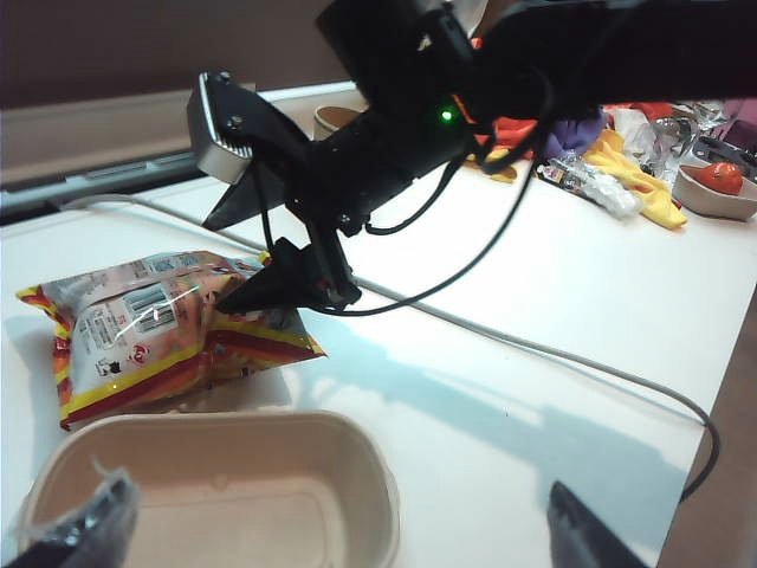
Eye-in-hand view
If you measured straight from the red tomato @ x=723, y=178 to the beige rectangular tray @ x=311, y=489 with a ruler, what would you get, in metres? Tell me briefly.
approx 0.937 meters

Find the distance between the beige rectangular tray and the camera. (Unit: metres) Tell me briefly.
Its depth is about 0.355 meters.

